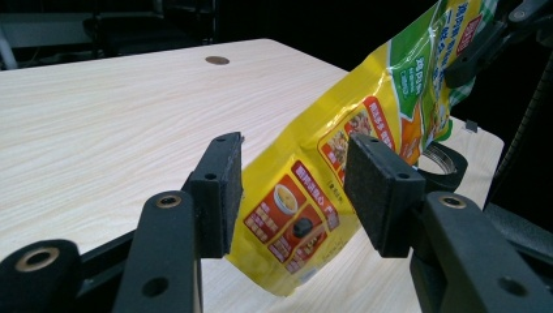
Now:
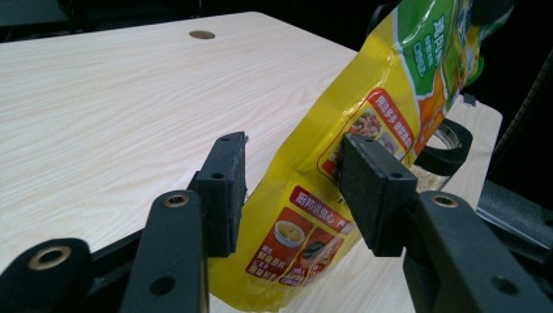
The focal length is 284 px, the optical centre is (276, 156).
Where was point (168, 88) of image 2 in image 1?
[186, 109]
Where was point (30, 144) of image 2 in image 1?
[62, 159]
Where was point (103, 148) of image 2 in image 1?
[127, 164]
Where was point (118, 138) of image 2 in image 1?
[139, 156]
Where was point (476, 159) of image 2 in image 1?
[476, 184]
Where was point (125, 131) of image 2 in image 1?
[147, 149]
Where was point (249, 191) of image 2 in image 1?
hidden
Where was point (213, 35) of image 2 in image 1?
[227, 61]
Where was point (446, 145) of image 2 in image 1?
[443, 170]
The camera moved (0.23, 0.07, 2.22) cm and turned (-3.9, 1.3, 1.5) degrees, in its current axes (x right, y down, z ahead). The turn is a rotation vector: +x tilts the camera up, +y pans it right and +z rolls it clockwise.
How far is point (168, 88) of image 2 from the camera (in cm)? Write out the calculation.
Match in image 1: (186, 109)
Lens distortion: small
Corrected for the turn = (186, 109) rotated by (3.9, -1.3, -1.5) degrees = (176, 91)
Parallax in x = 176 - 168 = 8 px, too small to triangulate
Depth by eye ≈ 37.6 cm
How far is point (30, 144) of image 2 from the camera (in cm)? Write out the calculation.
Match in image 1: (62, 159)
Lens distortion: small
Corrected for the turn = (62, 159) rotated by (3.9, -1.3, -1.5) degrees = (51, 145)
Parallax in x = 51 - 30 = 21 px
Pixels from centre = 51 - 276 = -225 px
Depth = (focal length · move right - pixels from centre · move ahead) / parallax = (284 · 0.23 - (-225) · 2.22) / 21 = (65.32 - (-499.5)) / 21 = 564.82 / 21 = 26.9 cm
